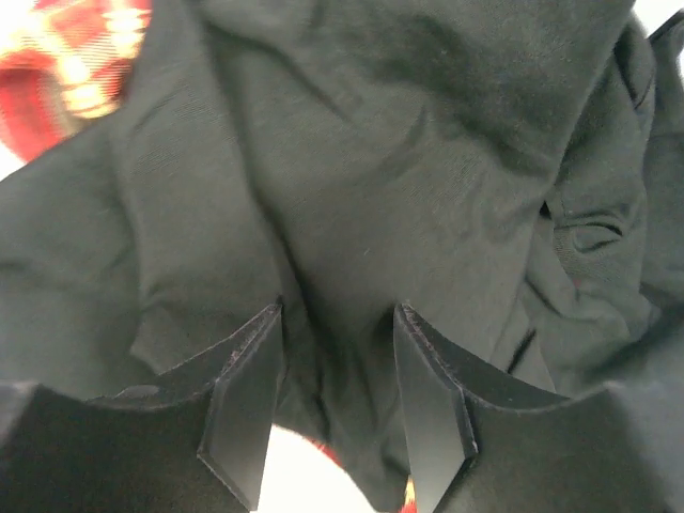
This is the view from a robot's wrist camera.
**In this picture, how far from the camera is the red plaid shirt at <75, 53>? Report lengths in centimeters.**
13.4 cm

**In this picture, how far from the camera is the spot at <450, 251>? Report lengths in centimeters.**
15.6 cm

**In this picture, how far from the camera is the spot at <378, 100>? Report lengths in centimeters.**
13.0 cm

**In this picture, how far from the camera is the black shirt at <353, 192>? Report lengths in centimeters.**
13.8 cm

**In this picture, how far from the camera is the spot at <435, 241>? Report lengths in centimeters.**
15.3 cm

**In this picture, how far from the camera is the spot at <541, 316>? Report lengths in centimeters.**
20.4 cm

